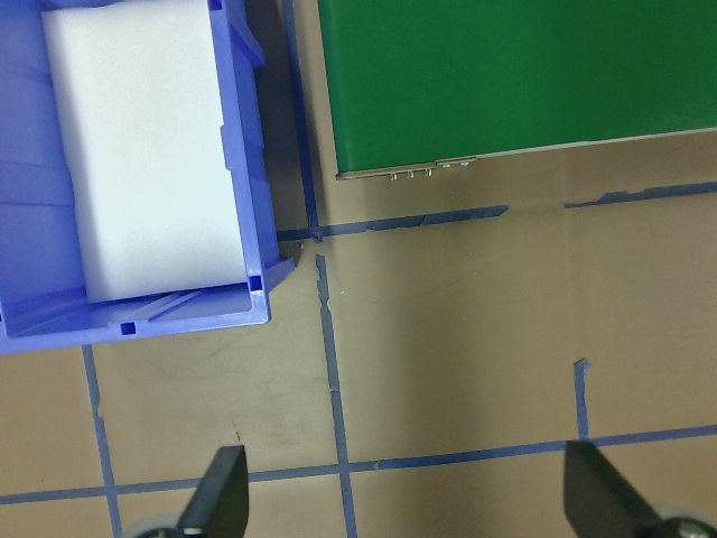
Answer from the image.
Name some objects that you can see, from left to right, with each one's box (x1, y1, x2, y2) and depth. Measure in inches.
- blue plastic bin: [0, 0, 294, 354]; 16.3 in
- white foam sheet: [44, 0, 246, 302]; 17.7 in
- green board: [319, 0, 717, 173]; 16.2 in

